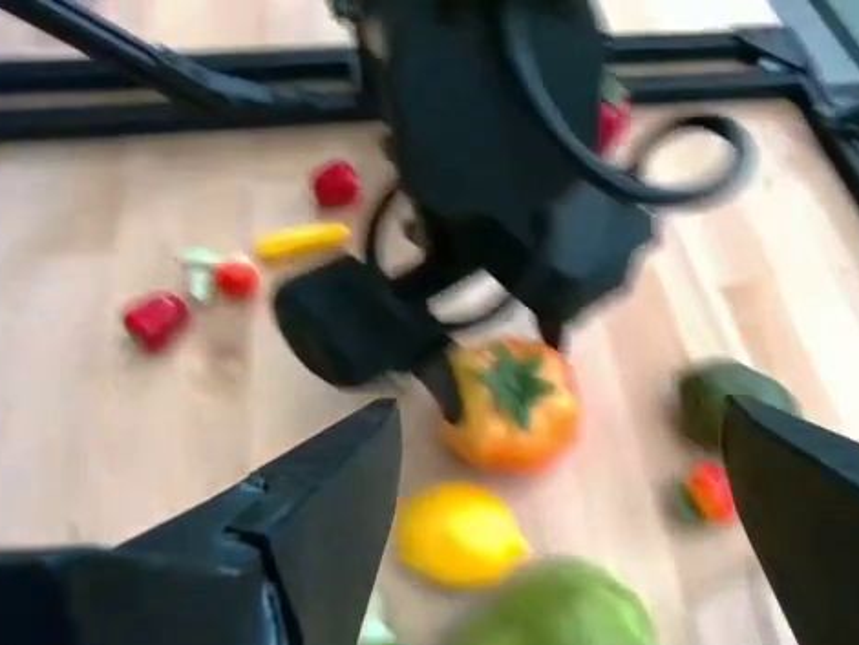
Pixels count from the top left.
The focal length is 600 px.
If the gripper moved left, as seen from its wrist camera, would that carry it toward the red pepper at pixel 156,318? yes
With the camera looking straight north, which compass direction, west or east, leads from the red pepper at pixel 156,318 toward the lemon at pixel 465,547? east
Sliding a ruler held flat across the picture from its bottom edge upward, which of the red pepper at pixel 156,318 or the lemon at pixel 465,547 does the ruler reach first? the lemon
